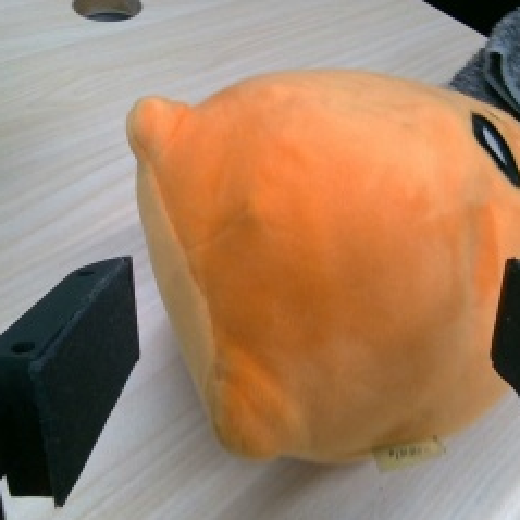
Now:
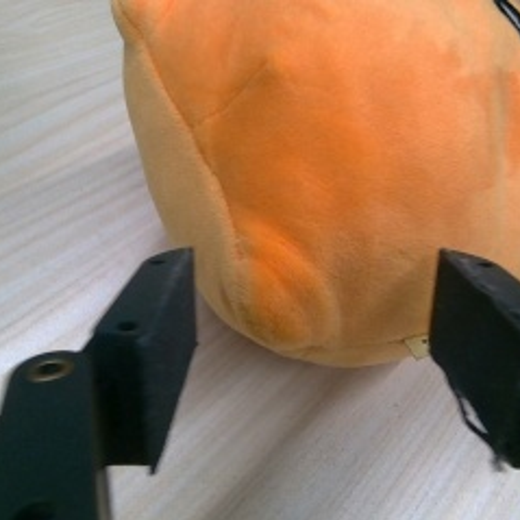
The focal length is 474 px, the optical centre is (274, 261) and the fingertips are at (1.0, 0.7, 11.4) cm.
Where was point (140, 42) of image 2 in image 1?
[148, 163]
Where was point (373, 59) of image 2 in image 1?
[343, 208]
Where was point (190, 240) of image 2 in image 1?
[183, 345]
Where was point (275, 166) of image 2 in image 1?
[251, 299]
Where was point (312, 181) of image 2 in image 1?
[282, 317]
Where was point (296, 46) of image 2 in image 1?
[274, 193]
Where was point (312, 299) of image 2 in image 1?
[279, 422]
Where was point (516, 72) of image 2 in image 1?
[490, 204]
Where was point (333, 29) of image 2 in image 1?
[309, 177]
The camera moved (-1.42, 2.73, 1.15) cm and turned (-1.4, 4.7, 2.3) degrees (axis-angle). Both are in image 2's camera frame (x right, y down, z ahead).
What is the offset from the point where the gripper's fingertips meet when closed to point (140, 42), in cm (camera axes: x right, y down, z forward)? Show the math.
In image 1: (148, 163)
Lens distortion: small
With the camera's turn undone = (148, 163) rotated by (1.4, -4.7, -2.3) degrees = (100, 154)
Disparity in y = 154 - 42 = 112 px
Pixels from centre = 154 - 261 = -107 px
Depth = (focal length * move down - pixels from centre * move ahead) / disparity = (474 * 2.73 - (-107) * 1.15) / 112 = (1294.02 - (-123.05)) / 112 = 1417.07 / 112 = 12.7 cm
Right of the camera = (x - centre x) * depth / focal length = (140 - 274) * 12.7 / 474 = -3.6 cm
Down from the camera = (y - centre y) * depth / focal length = (42 - 261) * 12.7 / 474 = -5.9 cm
From the fingertips = (right, down, depth) - fingertips = (-3.6, -5.9, 12.7) - (1.0, 0.7, 11.4) = (-4.6, -6.6, 1.3) cm
Between the fingers? no
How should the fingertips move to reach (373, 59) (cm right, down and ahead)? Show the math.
In image 1: (343, 208)
Lens distortion: small
With the camera's turn undone = (343, 208) rotated by (1.4, -4.7, -2.3) degrees = (301, 195)
Disparity in y = 195 - 59 = 136 px
Pixels from centre = 195 - 261 = -66 px
Depth = (focal length * move down - pixels from centre * move ahead) / disparity = (474 * 2.73 - (-66) * 1.15) / 136 = (1294.02 - (-75.9)) / 136 = 1369.92 / 136 = 10.1 cm
Right of the camera = (x - centre x) * depth / focal length = (373 - 274) * 10.1 / 474 = 2.1 cm
Down from the camera = (y - centre y) * depth / focal length = (59 - 261) * 10.1 / 474 = -4.3 cm
From the fingertips = (right, down, depth) - fingertips = (2.1, -4.3, 10.1) - (1.0, 0.7, 11.4) = (1.1, -5.0, -1.3) cm
Between the fingers? no
